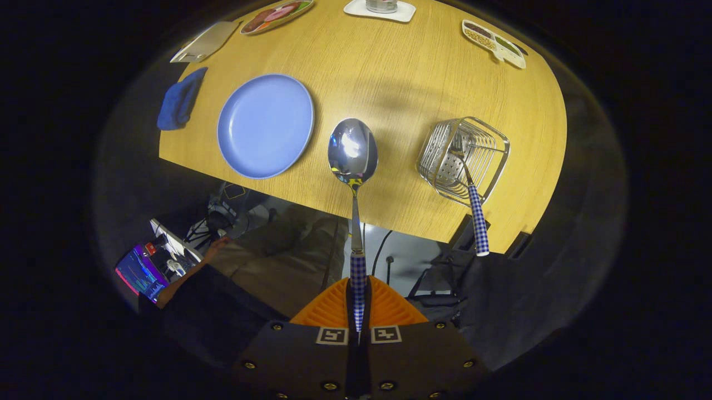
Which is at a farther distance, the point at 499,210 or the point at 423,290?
the point at 423,290

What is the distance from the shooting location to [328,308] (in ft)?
0.298

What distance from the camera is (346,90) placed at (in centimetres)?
22.4

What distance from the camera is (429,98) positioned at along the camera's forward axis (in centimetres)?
21.6

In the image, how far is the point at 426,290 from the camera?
46.94 inches

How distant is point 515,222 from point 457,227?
0.487ft

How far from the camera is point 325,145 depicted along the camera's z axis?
266 millimetres

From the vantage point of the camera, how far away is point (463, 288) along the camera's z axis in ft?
3.222

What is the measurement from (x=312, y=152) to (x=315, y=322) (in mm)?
265

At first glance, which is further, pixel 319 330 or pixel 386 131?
pixel 386 131

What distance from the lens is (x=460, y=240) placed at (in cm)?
30.0

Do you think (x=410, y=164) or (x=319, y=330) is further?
(x=410, y=164)

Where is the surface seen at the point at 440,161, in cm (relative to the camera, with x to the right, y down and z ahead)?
(8.5, -5.5, 17.5)

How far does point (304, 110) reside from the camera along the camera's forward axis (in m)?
0.233

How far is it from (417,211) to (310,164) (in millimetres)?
199

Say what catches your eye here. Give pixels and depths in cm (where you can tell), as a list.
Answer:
- blue plate (266, 126): 25.1 cm
- wire cutlery holder (448, 171)
- lit screen (139, 273)
- spoon (353, 153)
- round wooden table (389, 78): 20.8 cm
- blue cloth (181, 98)

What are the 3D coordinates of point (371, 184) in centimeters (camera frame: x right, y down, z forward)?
(1.9, -4.1, 28.8)

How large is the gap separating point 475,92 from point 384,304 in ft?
1.150
